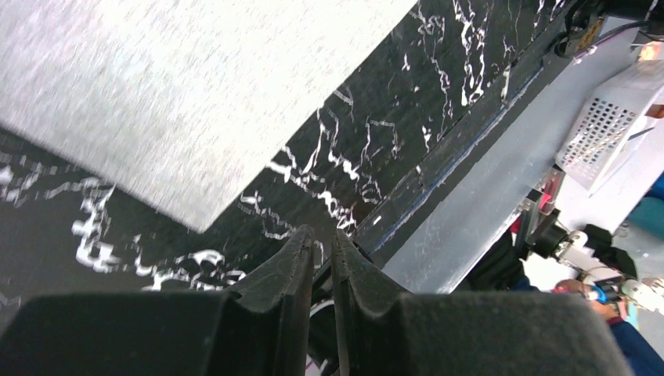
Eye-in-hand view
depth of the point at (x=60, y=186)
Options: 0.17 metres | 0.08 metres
0.17 metres
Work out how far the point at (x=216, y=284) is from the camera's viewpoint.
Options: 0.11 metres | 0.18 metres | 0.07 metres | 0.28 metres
0.28 metres
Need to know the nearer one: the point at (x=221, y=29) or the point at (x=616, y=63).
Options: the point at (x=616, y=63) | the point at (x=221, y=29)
the point at (x=221, y=29)
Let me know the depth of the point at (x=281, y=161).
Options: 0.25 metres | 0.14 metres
0.25 metres
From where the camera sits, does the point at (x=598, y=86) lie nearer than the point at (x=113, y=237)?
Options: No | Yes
No
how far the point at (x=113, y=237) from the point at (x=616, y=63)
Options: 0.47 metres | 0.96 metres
0.96 metres
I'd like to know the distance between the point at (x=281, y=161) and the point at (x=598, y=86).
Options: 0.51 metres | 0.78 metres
0.78 metres
